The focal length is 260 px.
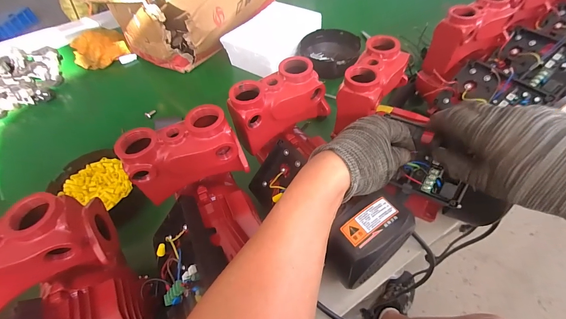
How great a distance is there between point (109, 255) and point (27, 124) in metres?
0.57

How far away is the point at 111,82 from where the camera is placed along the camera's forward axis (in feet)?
2.31

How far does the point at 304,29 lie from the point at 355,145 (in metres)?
0.51

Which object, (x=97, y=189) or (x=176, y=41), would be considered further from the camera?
(x=176, y=41)

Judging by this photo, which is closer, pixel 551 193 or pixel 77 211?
pixel 551 193

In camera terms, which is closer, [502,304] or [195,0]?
[195,0]

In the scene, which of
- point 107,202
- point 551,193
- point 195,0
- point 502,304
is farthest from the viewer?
point 502,304

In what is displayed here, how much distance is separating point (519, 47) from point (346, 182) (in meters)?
0.48

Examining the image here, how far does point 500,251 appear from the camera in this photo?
106.5cm

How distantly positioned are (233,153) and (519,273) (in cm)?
127.1

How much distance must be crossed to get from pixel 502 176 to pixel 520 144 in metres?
0.03

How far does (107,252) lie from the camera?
26.6 cm

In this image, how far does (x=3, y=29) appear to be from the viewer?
1793 millimetres

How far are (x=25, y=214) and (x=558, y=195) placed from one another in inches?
17.79

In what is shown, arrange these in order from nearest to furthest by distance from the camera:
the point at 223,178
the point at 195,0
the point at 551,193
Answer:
the point at 551,193, the point at 223,178, the point at 195,0

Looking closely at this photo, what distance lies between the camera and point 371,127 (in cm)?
27.4

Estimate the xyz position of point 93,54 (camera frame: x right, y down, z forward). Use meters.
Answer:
(-0.482, -0.268, 0.677)

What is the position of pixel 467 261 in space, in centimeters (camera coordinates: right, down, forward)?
(74.6, 41.3, 105.8)

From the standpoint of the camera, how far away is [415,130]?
35.7 cm

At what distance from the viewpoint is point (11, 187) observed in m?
0.51

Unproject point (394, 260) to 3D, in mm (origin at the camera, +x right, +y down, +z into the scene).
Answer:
(161, 145, 378)

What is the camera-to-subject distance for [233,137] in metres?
0.30

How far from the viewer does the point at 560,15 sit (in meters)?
0.51
